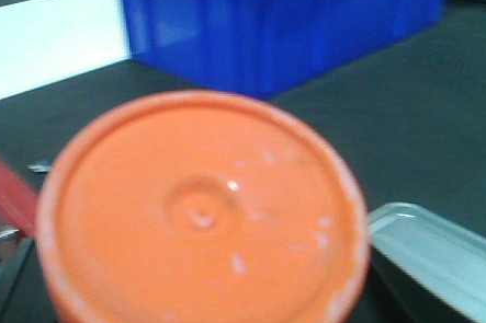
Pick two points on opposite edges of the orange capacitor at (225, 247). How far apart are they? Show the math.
Real span ≈ 4.8 cm
Opposite edges: (38, 247), (369, 247)
Span in the image = 369 − 38 = 331 px
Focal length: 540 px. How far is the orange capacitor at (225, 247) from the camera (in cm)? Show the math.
Depth = focal length × real span / span in the image = 540 × 4.8 / 331 = 7.8 cm
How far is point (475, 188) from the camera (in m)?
0.52
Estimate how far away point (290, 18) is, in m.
0.71
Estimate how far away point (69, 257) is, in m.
0.08
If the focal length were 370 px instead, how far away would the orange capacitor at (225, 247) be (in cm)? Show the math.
Depth = focal length × real span / span in the image = 370 × 4.8 / 331 = 5.4 cm
